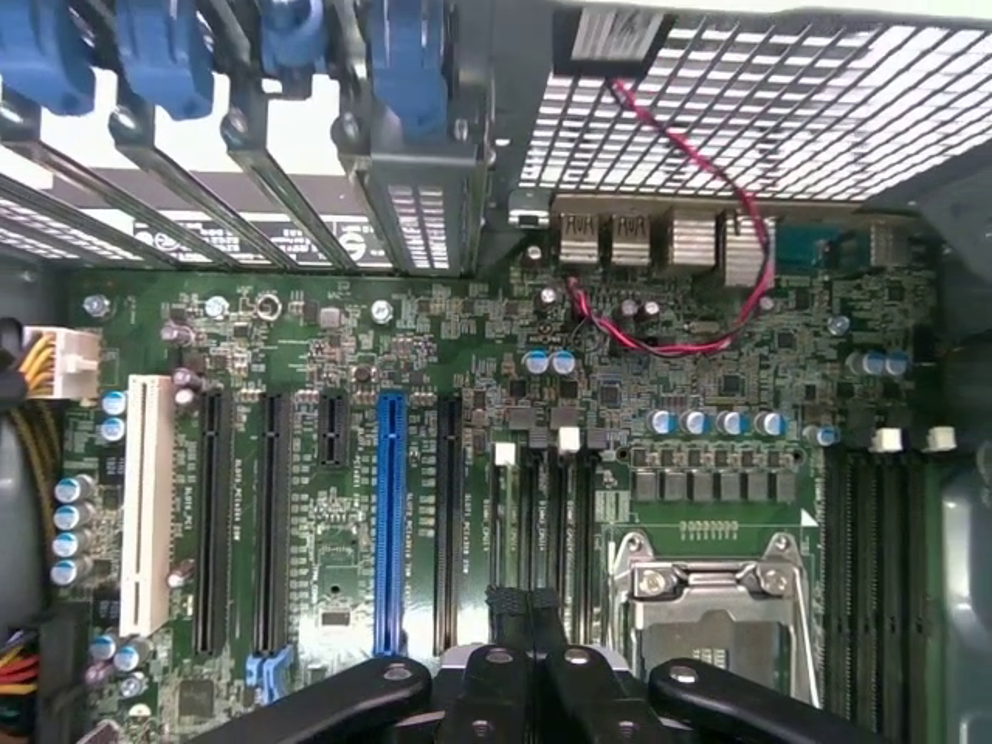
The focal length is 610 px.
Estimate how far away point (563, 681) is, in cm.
9.4
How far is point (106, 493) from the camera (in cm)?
21.2
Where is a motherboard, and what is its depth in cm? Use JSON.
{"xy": [369, 450], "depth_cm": 21.9}
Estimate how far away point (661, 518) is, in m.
0.224
